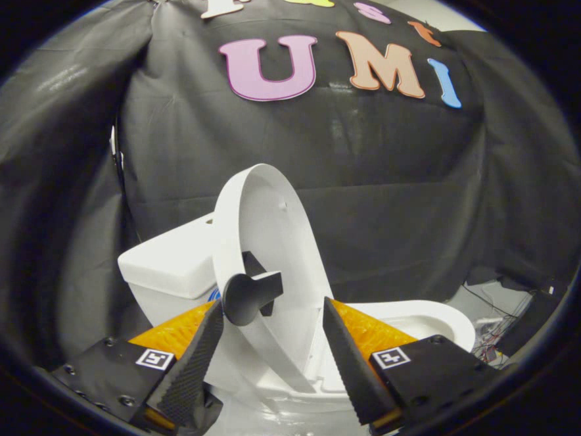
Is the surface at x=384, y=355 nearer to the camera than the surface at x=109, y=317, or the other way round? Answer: surface at x=384, y=355
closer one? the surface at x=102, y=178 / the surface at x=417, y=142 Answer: surface at x=102, y=178
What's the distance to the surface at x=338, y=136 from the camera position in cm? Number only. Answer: 60.1
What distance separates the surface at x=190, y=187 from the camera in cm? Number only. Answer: 57.0
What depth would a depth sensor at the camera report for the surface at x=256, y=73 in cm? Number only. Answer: 50.4
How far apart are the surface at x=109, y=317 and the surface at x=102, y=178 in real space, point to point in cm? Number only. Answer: 44.0
